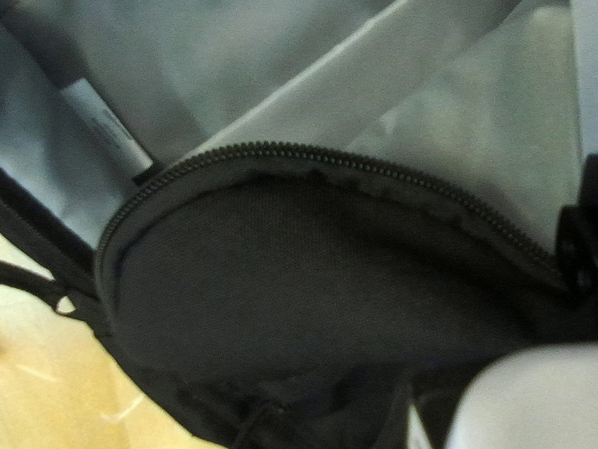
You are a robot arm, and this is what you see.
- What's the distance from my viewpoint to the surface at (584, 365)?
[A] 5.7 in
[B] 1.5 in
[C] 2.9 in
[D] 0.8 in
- C
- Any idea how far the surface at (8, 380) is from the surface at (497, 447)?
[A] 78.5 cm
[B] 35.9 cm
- B
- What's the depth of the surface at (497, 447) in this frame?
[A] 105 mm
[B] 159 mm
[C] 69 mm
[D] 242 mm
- C
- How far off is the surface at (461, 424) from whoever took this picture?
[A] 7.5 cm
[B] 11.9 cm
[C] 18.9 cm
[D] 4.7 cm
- A
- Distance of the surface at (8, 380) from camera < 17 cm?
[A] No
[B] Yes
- A
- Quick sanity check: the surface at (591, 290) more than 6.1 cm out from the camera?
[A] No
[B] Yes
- B
